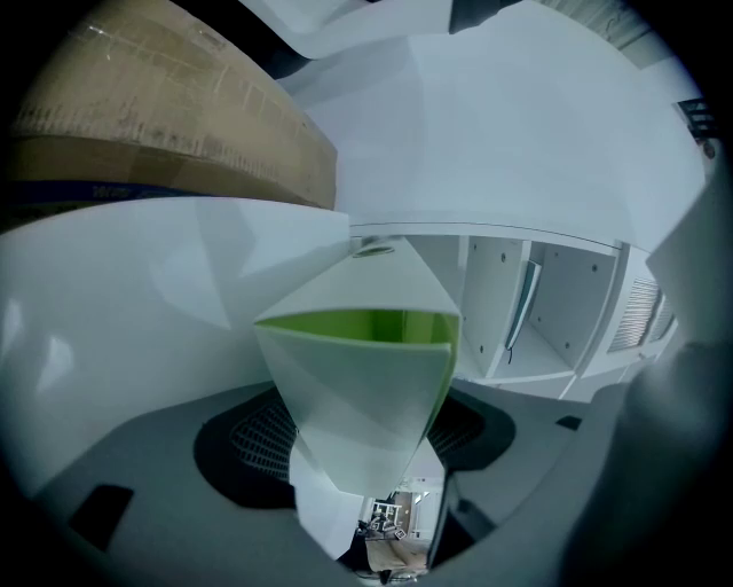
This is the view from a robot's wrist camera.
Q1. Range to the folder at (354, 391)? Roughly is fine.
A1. around 5 cm

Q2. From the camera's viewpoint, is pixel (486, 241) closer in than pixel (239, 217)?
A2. no

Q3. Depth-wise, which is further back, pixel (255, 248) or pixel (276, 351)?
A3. pixel (255, 248)

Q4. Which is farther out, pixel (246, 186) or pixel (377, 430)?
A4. pixel (246, 186)

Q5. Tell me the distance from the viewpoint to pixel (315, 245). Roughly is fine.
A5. around 15 cm

